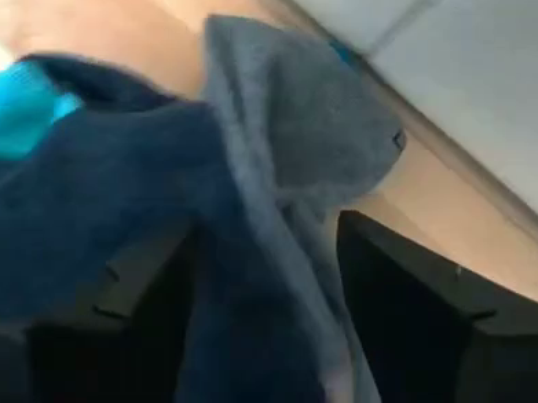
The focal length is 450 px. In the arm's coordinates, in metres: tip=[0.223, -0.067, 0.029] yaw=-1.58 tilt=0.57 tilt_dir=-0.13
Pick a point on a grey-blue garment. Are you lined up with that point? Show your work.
Grey-blue garment: pixel (257, 183)
Where the gripper would land: (266, 232)
Gap right in the picture ≈ -0.002 m
Gap up in the picture ≈ 0.013 m
Picture right, in the arm's axes = (cos(yaw), sin(yaw)) = (cos(-1.58), sin(-1.58)) = (-0.009, -1.000)
Picture up, in the arm's axes = (-sin(yaw), cos(yaw)) = (1.000, -0.009)
Move = gap right · picture right + gap up · picture up = -0.002 · (-0.009, -1.000) + 0.013 · (1.000, -0.009) = (0.013, 0.002) m
New position = tip + move = (0.223, -0.067) + (0.013, 0.002) = (0.236, -0.065) m
Length of the move = √(0.013² + 0.002²) = 0.013 m
Lined up (within 0.02 m)? 0.013 < 0.02, so yes
